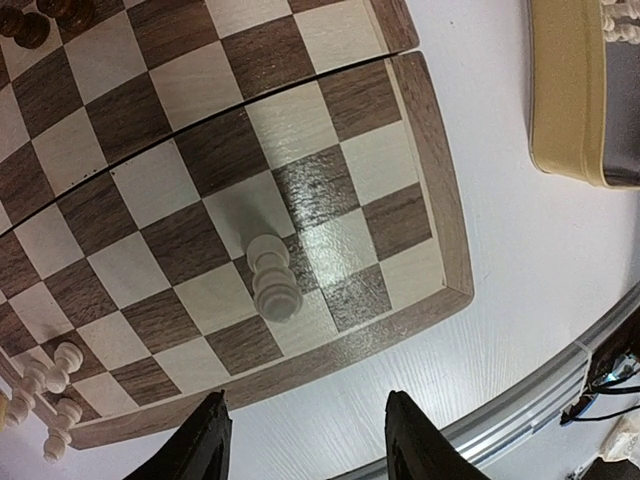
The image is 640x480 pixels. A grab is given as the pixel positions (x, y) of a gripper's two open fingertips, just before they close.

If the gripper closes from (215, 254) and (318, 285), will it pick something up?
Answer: Yes

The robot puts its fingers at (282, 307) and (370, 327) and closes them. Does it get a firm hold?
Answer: No

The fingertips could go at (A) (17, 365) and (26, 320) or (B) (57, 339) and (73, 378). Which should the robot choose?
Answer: B

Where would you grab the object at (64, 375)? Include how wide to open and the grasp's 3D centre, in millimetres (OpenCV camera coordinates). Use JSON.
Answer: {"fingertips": [[39, 338], [97, 378]], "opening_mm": 37, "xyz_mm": [-125, 64, 137]}

